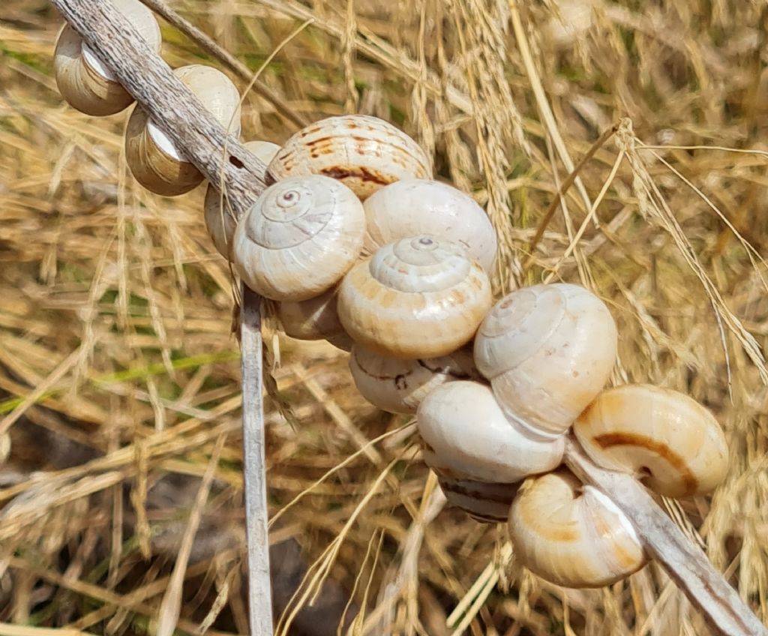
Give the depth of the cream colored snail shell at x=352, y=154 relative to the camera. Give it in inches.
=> From where the picture was taken, the cream colored snail shell at x=352, y=154 is about 5.1 inches away.
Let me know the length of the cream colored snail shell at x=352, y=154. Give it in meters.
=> In real life, the cream colored snail shell at x=352, y=154 is about 0.014 meters long.
